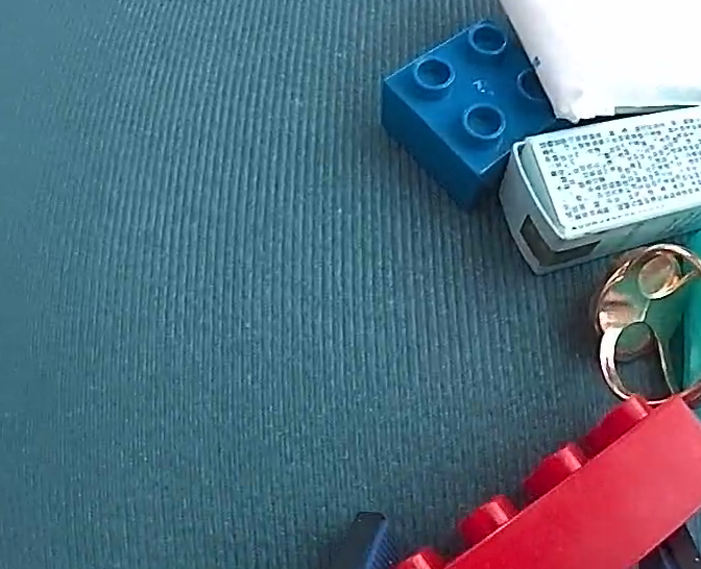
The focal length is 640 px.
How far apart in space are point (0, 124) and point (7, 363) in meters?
0.070

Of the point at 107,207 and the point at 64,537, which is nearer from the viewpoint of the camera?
the point at 64,537

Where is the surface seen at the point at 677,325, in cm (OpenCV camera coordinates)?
(6.9, 0.8, 12.3)

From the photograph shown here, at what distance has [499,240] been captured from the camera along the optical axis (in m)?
0.141

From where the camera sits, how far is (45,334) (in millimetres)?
142

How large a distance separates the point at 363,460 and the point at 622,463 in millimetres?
54

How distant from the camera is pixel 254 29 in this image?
16.5 cm

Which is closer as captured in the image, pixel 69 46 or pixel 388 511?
pixel 388 511

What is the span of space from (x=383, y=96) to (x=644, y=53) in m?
0.058

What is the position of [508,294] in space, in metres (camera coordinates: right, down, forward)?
(0.034, 0.002, 0.137)

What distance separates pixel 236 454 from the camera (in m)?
0.130

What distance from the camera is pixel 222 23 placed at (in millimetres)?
166

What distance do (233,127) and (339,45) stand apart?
35 millimetres

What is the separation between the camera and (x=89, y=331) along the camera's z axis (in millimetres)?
141

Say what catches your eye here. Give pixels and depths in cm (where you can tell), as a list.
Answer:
- pale printed box (649, 180): 11.7 cm
- long red brick (560, 550): 9.1 cm
- gold ring (665, 321)
- blue brick (466, 107): 13.0 cm
- white packet (618, 19): 12.5 cm

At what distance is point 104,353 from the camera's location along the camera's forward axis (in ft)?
0.455

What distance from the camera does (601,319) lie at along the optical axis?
12.1cm

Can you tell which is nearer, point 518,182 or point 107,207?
point 518,182
